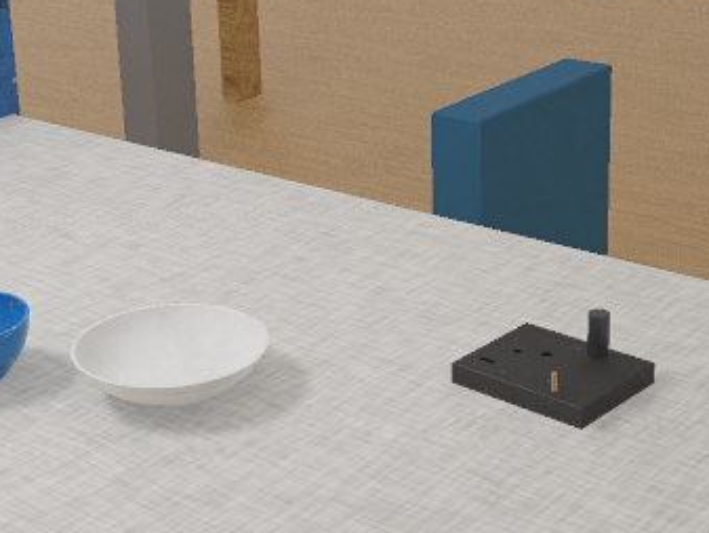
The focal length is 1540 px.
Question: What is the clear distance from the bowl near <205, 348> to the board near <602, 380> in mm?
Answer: ~139 millimeters.

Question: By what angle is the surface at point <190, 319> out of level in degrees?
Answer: ~53 degrees.

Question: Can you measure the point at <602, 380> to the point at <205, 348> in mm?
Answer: ~312 millimeters.

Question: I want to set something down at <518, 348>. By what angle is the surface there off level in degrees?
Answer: ~0 degrees.

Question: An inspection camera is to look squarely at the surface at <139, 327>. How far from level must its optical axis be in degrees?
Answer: ~40 degrees.

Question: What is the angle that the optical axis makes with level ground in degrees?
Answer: ~22 degrees.

